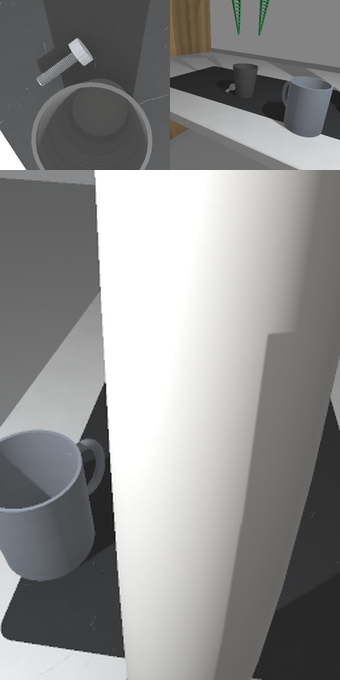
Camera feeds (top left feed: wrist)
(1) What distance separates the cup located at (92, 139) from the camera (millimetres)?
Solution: Approx. 344 millimetres.
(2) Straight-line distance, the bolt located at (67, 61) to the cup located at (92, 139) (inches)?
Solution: Approx. 3.0 inches.
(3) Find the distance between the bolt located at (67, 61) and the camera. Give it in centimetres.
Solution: Approx. 33.2 centimetres.
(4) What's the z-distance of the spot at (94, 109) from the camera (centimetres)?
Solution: Approx. 34.9 centimetres.
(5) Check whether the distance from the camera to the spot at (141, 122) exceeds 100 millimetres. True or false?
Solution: True.
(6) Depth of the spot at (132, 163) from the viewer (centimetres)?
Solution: Approx. 27.0 centimetres.
